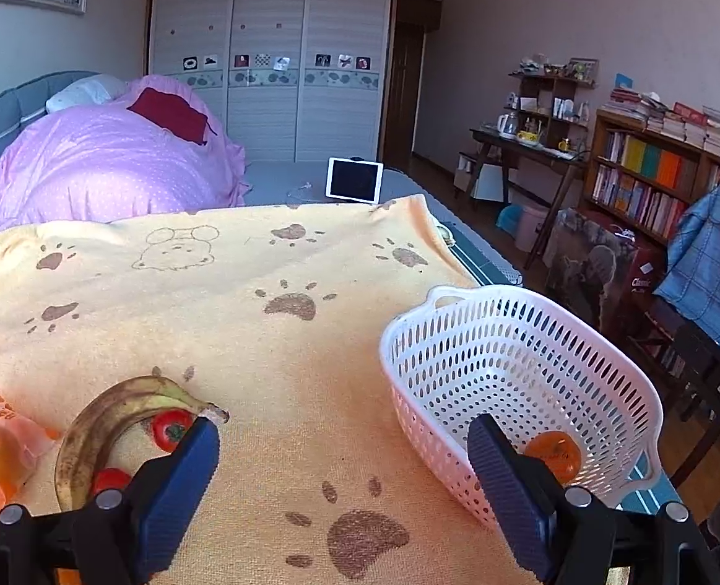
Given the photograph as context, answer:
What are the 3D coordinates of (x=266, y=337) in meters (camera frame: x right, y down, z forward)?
(-0.076, 0.036, 0.303)

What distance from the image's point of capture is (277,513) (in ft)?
0.60

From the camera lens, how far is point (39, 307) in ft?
0.96

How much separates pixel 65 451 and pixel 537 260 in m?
2.64

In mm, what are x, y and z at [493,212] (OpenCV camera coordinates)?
(1206, -733, 3267)

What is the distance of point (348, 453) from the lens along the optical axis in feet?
0.74

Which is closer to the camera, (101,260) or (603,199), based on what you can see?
(101,260)

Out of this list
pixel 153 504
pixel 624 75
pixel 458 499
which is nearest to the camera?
pixel 153 504

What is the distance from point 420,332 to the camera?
24.1cm

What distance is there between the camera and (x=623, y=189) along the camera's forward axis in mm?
1776

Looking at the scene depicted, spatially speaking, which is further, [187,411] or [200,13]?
[200,13]

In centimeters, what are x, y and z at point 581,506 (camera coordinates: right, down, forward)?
(4.9, 4.5, 6.3)

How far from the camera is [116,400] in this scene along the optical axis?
0.656 ft

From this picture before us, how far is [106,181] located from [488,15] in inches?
160.85

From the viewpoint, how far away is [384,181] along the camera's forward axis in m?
2.19

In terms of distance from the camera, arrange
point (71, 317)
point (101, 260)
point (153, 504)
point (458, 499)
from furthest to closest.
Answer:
point (101, 260), point (71, 317), point (458, 499), point (153, 504)

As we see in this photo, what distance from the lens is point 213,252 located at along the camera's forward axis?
0.42m

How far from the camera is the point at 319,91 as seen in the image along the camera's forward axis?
3.35m

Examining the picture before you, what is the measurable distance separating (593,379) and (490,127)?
3.20 m

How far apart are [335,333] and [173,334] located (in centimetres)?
13.7

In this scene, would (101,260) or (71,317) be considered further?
(101,260)

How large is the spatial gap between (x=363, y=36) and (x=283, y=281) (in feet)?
12.20

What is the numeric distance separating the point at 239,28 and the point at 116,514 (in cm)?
396.5
